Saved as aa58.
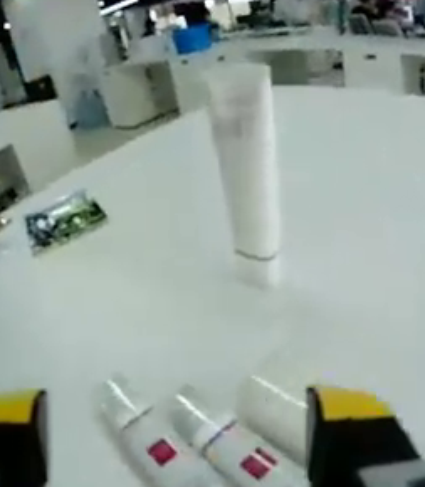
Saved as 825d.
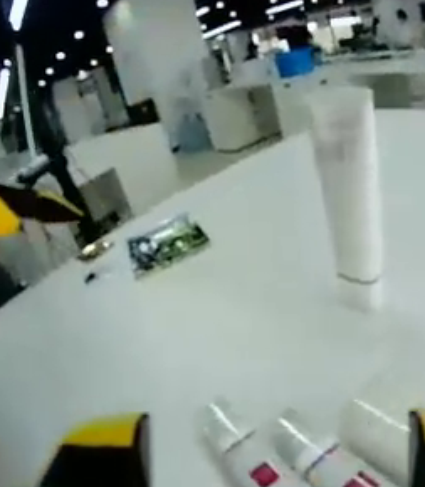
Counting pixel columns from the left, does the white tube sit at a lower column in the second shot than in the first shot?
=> no
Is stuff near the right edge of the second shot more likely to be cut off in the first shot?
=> no
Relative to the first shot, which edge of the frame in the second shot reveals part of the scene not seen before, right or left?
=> left
